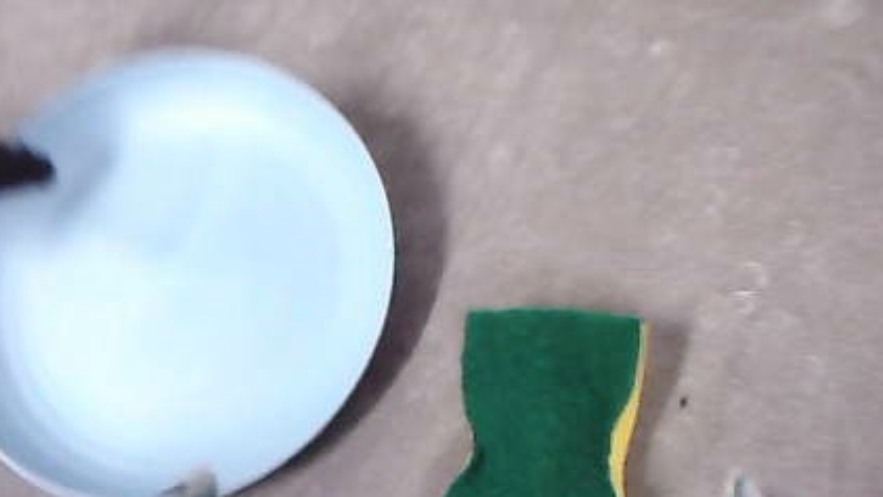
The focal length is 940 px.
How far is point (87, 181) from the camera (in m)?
0.463
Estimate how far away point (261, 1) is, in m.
0.525
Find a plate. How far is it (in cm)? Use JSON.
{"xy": [162, 313], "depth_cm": 43.9}
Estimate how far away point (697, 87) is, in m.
0.406
